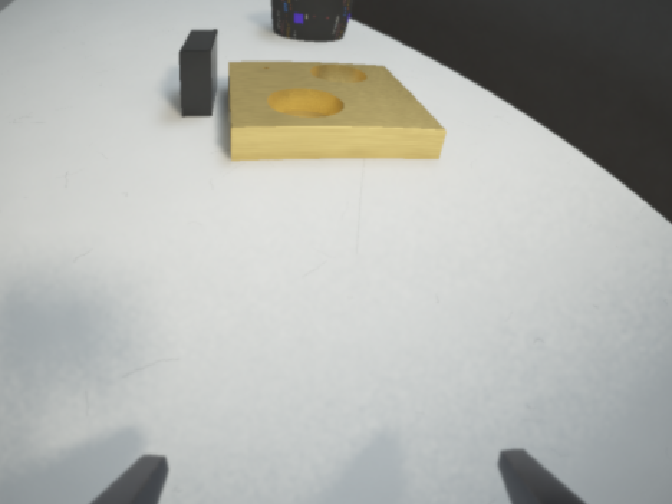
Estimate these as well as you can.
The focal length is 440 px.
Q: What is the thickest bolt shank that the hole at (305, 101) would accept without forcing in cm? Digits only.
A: 5
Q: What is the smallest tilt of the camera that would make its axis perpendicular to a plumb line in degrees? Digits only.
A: 41
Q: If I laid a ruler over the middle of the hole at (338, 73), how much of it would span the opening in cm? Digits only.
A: 5
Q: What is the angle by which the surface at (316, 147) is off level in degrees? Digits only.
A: 90
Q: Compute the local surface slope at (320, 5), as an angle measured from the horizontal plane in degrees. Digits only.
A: 88
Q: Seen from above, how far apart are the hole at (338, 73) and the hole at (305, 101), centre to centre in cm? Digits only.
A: 7
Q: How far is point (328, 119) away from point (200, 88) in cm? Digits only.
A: 10
